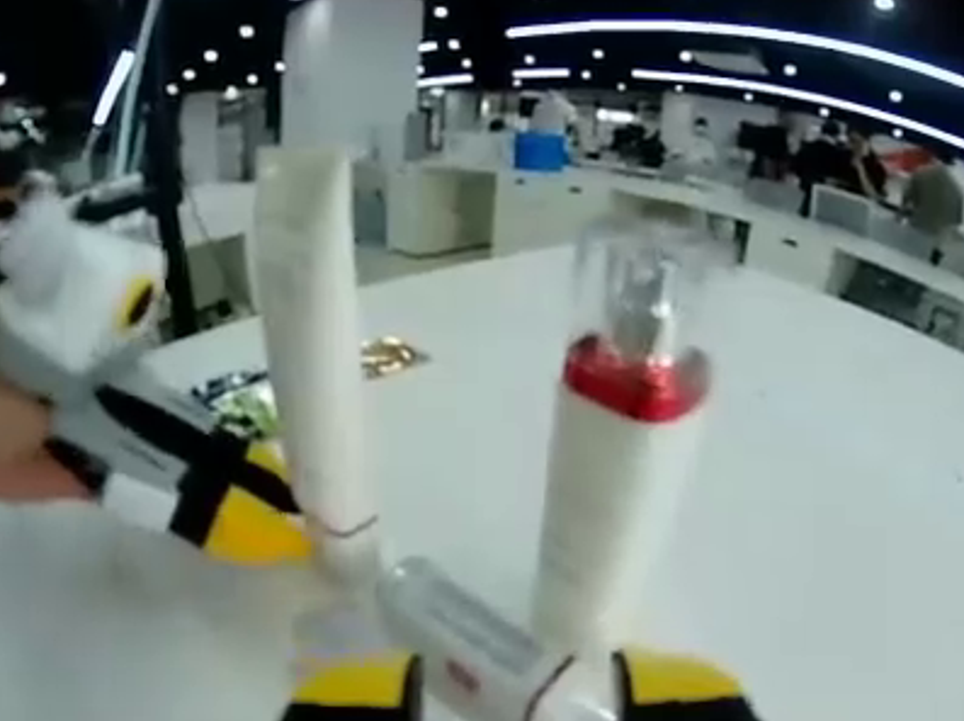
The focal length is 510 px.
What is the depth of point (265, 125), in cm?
377.3
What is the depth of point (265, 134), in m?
3.818
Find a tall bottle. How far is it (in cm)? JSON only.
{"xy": [637, 362], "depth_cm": 13.4}
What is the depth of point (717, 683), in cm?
8.9
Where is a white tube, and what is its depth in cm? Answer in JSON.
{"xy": [307, 287], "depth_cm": 15.5}
